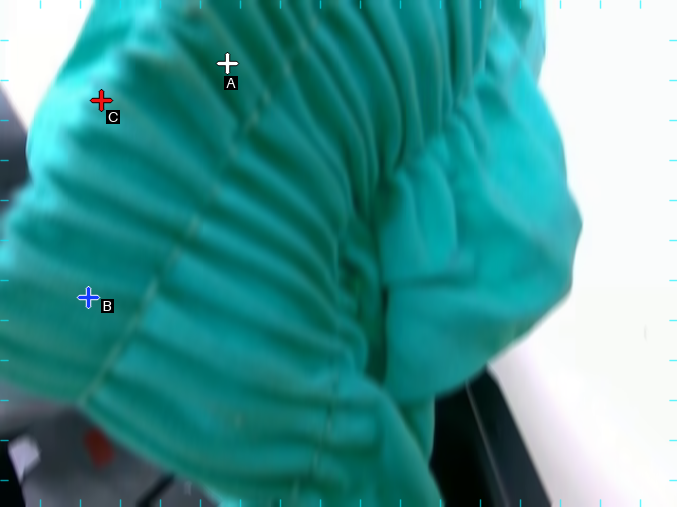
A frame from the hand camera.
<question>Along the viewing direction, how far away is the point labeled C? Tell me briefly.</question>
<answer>I'd estimate 0.067 m.</answer>
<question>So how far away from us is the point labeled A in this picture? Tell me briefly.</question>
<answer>0.077 m from the camera.</answer>
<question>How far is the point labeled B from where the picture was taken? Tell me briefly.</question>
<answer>About 0.075 m from the camera.</answer>
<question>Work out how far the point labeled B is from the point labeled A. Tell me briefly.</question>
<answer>Looks like 0.050 m.</answer>
